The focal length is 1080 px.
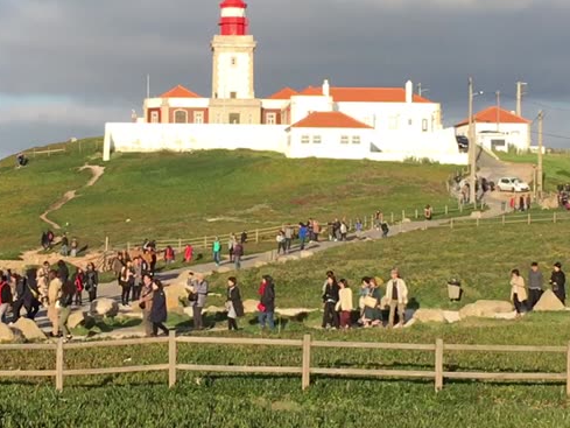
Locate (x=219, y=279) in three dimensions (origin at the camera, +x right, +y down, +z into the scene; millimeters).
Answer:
(-2797, 2768, 45843)

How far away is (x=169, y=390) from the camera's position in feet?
66.5

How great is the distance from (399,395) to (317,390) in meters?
1.51

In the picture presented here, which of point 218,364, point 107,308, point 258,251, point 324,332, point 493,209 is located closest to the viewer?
point 218,364

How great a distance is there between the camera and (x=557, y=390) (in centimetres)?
2123

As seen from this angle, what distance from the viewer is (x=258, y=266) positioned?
49.2 m

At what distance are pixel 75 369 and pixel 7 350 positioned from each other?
190 inches

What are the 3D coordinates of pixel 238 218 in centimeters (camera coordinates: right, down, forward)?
(-333, 34, 7617)

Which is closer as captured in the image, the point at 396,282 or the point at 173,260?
the point at 396,282

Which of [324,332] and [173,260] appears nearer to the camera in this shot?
[324,332]

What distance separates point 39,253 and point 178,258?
10371mm

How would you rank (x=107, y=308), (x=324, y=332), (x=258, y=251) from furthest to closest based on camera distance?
1. (x=258, y=251)
2. (x=107, y=308)
3. (x=324, y=332)

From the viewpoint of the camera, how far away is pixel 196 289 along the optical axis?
104 feet

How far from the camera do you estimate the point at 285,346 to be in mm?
25760

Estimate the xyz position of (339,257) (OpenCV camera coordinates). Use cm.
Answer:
(252, 202, 5146)

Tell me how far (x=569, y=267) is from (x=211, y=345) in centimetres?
2297

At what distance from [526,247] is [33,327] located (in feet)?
94.0

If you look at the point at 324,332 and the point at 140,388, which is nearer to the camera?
the point at 140,388

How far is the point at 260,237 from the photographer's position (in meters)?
66.1

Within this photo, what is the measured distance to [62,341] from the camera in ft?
66.4

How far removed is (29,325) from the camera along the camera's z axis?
28874 millimetres

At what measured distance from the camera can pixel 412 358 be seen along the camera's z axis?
25094mm

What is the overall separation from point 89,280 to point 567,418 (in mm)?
21745
